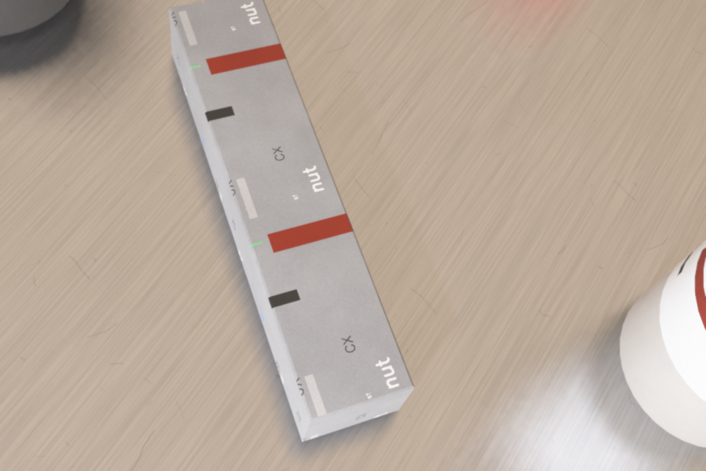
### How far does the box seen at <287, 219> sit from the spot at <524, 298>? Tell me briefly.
0.112 m or so.

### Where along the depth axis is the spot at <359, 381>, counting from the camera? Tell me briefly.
0.343 m.

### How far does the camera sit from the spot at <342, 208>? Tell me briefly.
0.372 m from the camera.

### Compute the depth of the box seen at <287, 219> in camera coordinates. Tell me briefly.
It's 0.366 m away.

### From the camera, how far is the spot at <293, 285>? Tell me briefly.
Approximately 0.355 m.

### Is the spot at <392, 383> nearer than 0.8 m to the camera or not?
Yep.

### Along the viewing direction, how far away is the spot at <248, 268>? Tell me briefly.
I'd estimate 0.381 m.

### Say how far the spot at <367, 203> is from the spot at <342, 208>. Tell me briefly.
I'd say 0.043 m.

